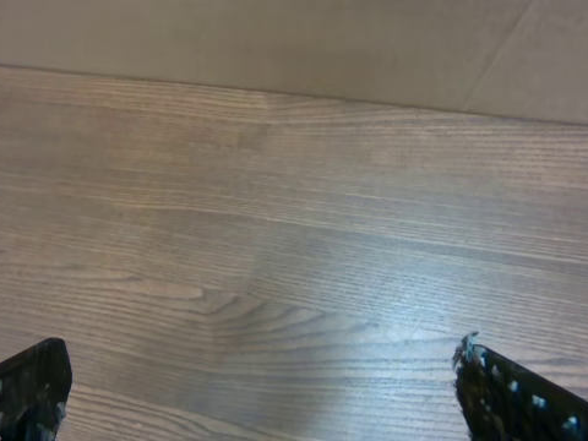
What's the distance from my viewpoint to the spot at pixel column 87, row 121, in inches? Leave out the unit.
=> 19.8
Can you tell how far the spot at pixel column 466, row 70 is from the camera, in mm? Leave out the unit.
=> 419
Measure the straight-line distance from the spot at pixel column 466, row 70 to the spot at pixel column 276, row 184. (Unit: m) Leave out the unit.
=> 0.232
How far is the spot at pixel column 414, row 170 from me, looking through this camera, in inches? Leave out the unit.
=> 18.2
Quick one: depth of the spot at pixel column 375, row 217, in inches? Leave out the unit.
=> 17.6
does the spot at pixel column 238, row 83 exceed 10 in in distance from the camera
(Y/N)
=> Y.
